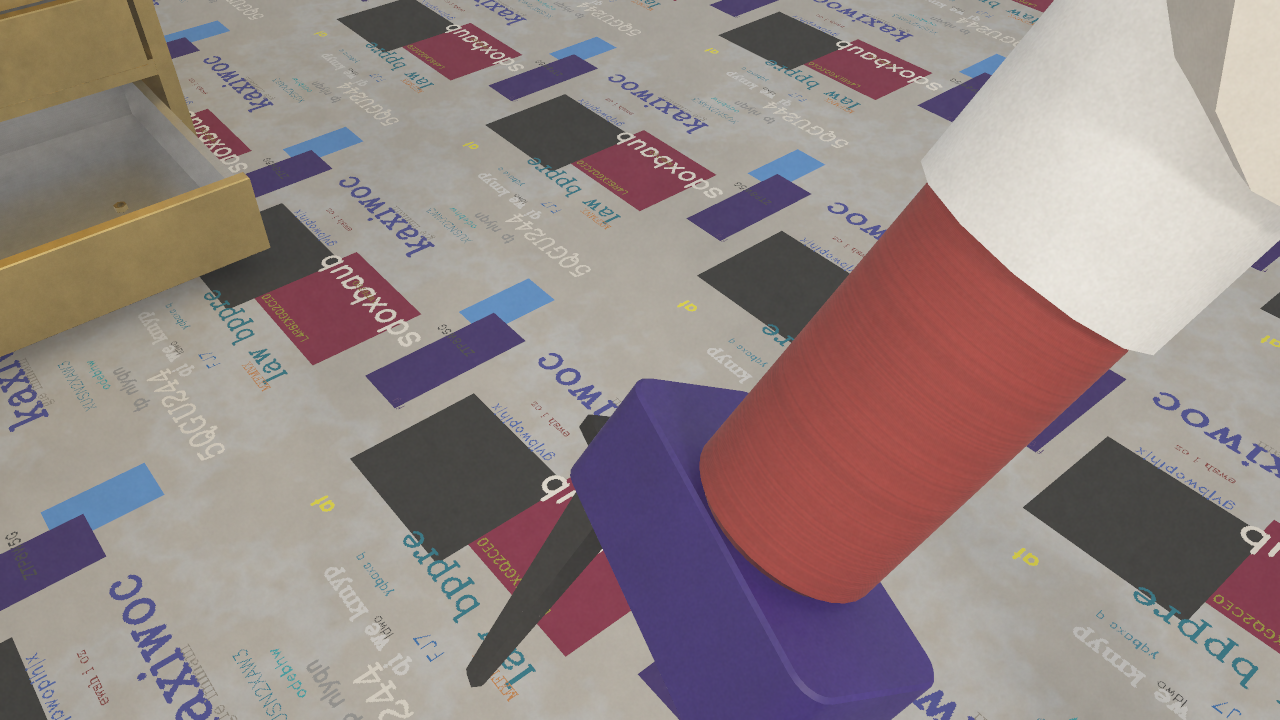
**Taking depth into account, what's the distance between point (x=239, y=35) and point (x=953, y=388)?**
approximately 1185mm

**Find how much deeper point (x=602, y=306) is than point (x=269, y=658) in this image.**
approximately 232mm

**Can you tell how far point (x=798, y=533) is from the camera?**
approximately 198mm

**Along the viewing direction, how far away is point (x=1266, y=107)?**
approximately 136mm

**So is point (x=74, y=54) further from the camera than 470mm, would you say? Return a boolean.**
true

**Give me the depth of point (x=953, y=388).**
approximately 178mm

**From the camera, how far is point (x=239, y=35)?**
approximately 1177mm

